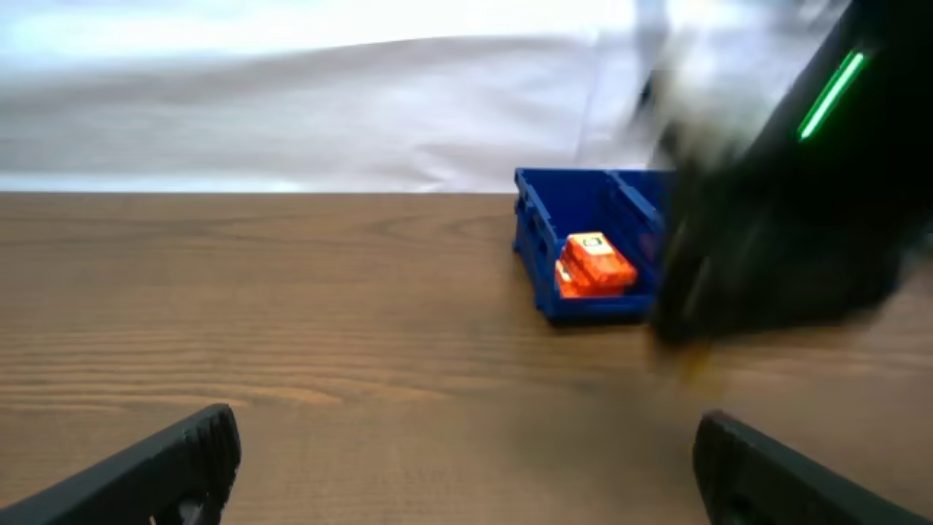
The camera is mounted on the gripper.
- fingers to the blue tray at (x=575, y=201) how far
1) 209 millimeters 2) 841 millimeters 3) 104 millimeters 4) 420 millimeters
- 4)
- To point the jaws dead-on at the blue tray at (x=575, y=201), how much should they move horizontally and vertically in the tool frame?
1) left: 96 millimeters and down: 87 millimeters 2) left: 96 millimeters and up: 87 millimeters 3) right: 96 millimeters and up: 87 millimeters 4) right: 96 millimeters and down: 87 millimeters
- 4)
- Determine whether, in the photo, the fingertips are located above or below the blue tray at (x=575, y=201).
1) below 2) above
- 1)
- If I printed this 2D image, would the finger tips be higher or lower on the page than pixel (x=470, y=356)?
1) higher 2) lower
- 2)
